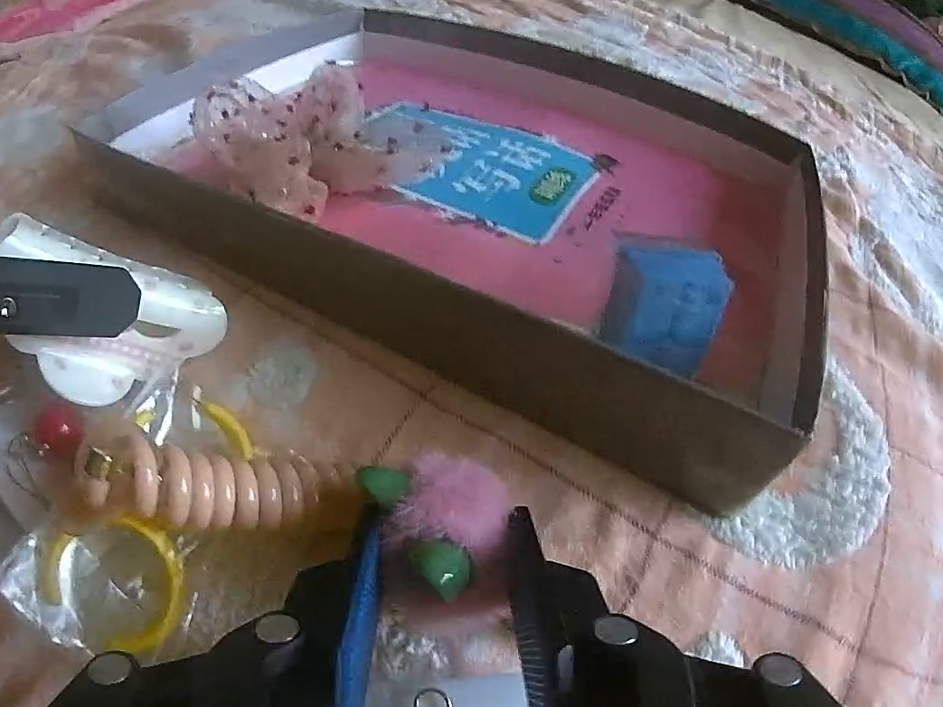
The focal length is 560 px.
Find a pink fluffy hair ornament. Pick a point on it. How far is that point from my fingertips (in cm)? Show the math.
Where the fingertips would meet: pixel (450, 539), depth ≈ 12.9 cm
Pink fluffy hair ornament: pixel (447, 509), depth ≈ 11.3 cm
Forward = object depth - fingertip depth = 11.3 - 12.9 = -1.6 cm
Right of the fingertips ≈ -0.1 cm
Down from the fingertips ≈ -1.1 cm
Distance = √(forward² + right² + down²) = √((-1.6)² + (-0.1)² + (-1.1)²) = 1.9 cm
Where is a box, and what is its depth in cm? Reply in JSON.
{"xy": [718, 435], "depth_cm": 12.2}
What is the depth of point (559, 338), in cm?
12.8
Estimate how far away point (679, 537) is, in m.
0.137
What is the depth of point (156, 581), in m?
0.122
